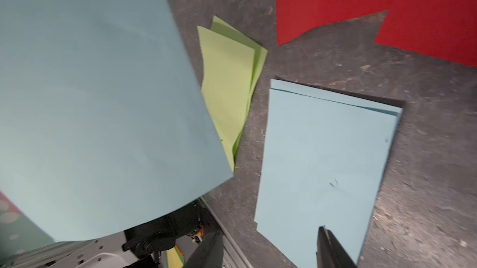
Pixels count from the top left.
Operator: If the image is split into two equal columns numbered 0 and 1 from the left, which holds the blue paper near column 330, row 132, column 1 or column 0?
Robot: column 1
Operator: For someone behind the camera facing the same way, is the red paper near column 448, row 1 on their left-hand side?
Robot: no
